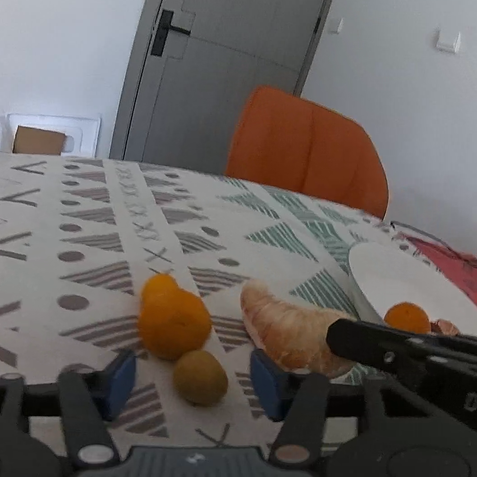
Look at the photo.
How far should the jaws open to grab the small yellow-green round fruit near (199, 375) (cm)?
I'd put it at 2.8 cm.
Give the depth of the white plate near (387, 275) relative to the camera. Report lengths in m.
Close to 0.304 m.
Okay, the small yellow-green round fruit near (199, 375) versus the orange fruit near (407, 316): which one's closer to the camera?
I'd say the small yellow-green round fruit.
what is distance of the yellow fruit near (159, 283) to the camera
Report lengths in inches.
Roughly 7.7 in from the viewpoint.
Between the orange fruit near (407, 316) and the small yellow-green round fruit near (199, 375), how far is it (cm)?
About 17.1 cm apart.
